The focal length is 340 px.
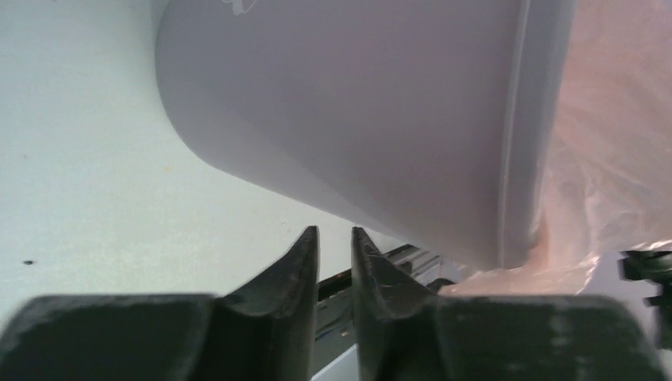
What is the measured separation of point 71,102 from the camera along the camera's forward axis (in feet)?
0.734

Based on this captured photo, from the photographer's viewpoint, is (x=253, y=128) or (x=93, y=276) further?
(x=93, y=276)

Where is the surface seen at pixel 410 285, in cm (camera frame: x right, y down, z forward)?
(1.8, 2.3, 8.3)

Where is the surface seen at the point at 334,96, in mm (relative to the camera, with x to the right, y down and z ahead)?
(-1, -41, 146)

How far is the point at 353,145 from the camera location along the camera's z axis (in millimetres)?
149

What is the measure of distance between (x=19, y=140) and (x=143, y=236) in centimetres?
10.4

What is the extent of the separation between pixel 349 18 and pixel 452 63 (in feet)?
0.167

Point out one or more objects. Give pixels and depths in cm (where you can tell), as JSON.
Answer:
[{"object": "bin", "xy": [357, 103], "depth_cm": 13.9}, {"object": "bag", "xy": [610, 159]}]

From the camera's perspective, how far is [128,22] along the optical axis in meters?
0.241

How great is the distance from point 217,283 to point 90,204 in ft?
0.470

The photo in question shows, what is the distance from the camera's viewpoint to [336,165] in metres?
0.164

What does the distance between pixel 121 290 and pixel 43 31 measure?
18.9cm

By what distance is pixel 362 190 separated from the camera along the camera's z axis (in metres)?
0.161

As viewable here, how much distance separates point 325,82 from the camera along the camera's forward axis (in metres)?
0.148

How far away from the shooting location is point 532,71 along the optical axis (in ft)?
0.292

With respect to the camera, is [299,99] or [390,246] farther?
[390,246]

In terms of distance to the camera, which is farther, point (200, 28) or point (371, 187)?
point (200, 28)

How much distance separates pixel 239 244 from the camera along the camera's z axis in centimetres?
35.9
